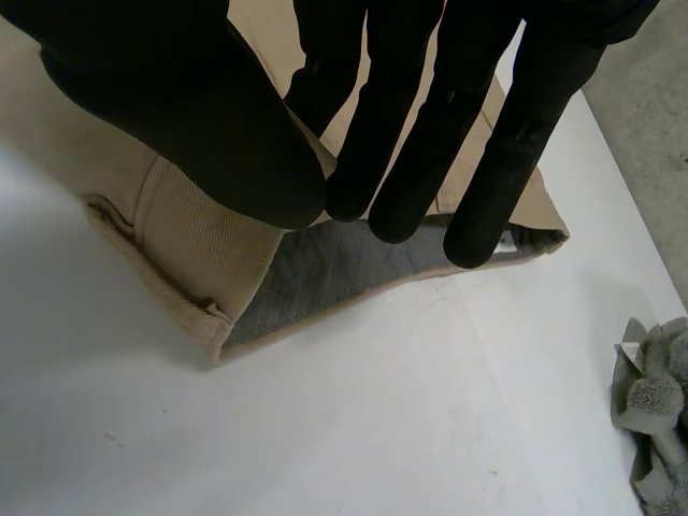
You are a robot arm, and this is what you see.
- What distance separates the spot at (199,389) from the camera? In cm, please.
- 15.2 cm.
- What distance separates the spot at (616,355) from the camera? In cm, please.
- 38.6 cm.
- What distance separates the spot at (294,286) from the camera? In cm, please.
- 19.1 cm.
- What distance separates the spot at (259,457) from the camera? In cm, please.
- 15.6 cm.
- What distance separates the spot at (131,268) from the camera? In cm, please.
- 15.2 cm.
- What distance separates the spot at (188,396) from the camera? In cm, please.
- 14.9 cm.
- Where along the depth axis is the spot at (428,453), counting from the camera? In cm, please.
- 20.7 cm.
